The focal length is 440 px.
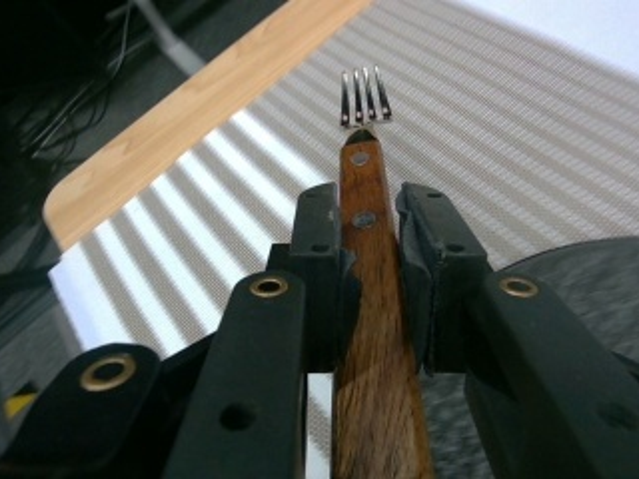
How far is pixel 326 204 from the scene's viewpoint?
103mm

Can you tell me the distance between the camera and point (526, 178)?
212mm

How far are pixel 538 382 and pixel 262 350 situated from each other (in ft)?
0.123

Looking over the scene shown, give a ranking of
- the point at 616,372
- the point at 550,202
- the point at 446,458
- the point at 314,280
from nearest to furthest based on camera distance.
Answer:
the point at 616,372 < the point at 314,280 < the point at 446,458 < the point at 550,202

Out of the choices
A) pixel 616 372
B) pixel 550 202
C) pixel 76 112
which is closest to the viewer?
pixel 616 372

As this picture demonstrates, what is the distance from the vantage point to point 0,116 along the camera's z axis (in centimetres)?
138.8

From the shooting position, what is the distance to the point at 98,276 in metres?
0.264

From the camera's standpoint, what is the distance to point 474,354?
0.079m

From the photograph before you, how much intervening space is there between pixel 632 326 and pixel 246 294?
15.2cm

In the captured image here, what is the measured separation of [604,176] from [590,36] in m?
0.099

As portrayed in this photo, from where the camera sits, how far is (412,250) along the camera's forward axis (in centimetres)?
9.3

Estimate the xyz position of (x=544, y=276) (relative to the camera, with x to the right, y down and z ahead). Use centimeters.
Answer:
(8.8, 1.5, 16.5)

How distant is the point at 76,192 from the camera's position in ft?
1.095

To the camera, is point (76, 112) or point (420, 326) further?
point (76, 112)

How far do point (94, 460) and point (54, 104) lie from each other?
5.600 ft

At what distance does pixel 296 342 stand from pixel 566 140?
0.209 m

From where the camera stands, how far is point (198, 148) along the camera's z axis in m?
0.293

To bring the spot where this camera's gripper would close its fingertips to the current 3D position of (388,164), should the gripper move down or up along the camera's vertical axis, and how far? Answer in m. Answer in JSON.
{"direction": "up", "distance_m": 0.037}

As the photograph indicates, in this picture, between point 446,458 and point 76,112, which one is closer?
point 446,458

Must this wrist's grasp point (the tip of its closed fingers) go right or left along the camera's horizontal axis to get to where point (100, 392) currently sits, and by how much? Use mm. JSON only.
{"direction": "left", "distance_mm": 40}

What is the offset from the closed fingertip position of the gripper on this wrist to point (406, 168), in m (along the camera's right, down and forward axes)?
(0.038, -0.034, 0.128)

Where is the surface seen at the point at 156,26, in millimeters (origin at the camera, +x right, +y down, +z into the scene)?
(-532, -699, 1446)

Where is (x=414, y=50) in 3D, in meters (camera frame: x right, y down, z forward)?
(0.062, -0.122, 0.278)

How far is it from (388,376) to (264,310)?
2.9 cm

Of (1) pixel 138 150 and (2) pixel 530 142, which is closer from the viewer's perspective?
(2) pixel 530 142

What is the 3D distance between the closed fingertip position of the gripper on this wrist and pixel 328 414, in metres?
0.111

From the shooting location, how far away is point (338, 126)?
265 millimetres
